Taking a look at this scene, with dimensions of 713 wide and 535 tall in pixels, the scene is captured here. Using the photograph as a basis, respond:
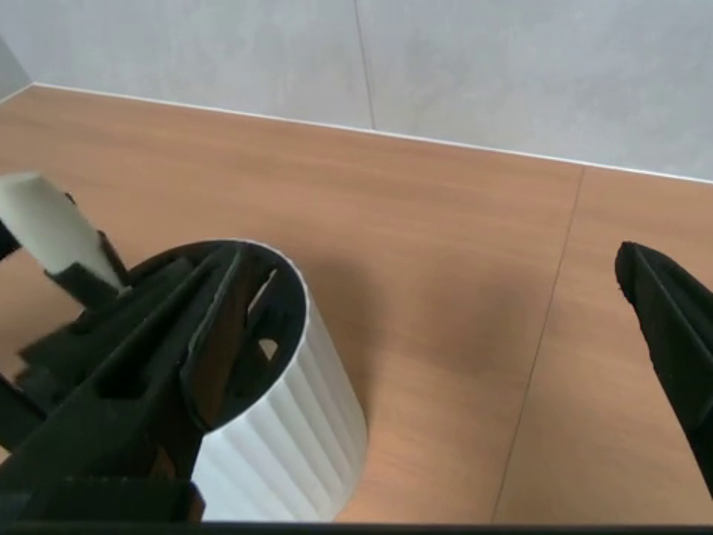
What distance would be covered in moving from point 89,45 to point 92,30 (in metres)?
0.040

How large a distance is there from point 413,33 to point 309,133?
10.52 inches

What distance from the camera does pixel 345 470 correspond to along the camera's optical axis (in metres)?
0.376

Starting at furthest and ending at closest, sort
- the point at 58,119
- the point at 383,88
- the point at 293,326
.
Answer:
the point at 58,119 > the point at 383,88 > the point at 293,326

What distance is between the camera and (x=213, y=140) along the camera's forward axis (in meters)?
0.830

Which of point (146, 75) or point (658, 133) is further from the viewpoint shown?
point (146, 75)

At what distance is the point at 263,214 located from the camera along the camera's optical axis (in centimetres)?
68.7

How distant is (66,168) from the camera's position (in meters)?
0.856

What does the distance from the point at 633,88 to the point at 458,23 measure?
0.207 metres

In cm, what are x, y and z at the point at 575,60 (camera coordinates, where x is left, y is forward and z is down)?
(-23.9, 50.8, -22.7)

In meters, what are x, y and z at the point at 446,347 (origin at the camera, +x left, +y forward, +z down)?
(-0.093, 0.496, 0.082)

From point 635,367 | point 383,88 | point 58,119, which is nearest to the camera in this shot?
point 635,367

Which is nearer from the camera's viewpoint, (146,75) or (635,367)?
(635,367)

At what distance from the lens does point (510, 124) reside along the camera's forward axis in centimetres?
60.3

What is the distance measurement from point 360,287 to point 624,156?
0.358 meters

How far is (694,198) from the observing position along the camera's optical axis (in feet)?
1.741

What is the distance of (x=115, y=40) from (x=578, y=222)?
30.61 inches

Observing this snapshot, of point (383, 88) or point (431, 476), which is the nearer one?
point (431, 476)

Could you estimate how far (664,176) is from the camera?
55.1 cm

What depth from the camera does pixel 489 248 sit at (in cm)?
57.4

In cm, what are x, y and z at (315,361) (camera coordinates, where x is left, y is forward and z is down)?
(2.5, 30.6, 5.9)

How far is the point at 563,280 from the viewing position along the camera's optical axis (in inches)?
20.62

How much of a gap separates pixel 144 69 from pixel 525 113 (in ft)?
2.095
